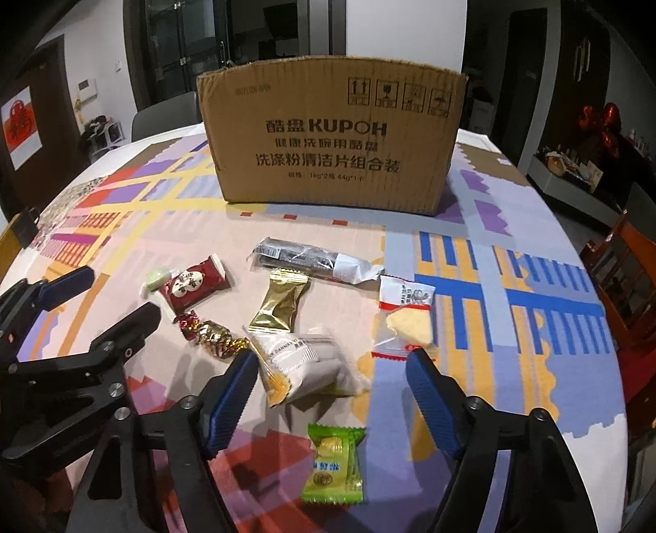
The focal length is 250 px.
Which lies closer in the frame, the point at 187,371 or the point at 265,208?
the point at 187,371

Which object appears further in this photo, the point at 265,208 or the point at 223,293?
the point at 265,208

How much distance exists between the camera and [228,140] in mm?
195

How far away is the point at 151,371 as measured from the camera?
14.1cm

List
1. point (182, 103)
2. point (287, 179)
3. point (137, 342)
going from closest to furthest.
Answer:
point (137, 342) < point (287, 179) < point (182, 103)

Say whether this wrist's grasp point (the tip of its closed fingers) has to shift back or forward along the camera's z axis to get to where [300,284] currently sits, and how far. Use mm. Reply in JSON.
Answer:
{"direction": "forward", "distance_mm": 49}

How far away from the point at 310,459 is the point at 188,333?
111 mm

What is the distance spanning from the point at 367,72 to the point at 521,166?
273.3 centimetres

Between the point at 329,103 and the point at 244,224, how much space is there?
140 mm

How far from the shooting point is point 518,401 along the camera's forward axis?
123mm

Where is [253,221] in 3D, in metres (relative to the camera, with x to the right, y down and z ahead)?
(-0.079, -0.061, 0.239)

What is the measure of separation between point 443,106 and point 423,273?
13.9 centimetres

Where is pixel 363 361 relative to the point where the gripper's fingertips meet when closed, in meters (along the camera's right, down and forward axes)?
(0.019, 0.012, 0.022)

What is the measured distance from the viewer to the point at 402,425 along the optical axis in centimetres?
12.4

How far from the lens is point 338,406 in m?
0.133

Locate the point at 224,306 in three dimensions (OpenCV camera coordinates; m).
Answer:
(-0.080, 0.018, 0.177)

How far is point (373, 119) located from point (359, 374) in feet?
0.613

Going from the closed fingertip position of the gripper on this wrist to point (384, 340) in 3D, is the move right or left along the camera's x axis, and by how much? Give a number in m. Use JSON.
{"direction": "right", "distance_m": 0.033}

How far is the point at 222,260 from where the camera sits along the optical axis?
207 mm

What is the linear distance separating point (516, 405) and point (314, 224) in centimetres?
22.6

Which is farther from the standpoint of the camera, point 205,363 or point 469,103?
point 469,103

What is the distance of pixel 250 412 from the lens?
5.11 inches

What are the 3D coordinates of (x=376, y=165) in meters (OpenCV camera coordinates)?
(0.040, -0.104, 0.204)

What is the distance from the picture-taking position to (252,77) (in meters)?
0.146

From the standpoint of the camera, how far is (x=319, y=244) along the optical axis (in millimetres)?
216

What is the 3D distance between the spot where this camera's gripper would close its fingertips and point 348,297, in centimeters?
5.9

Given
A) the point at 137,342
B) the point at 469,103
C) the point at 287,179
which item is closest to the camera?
the point at 137,342
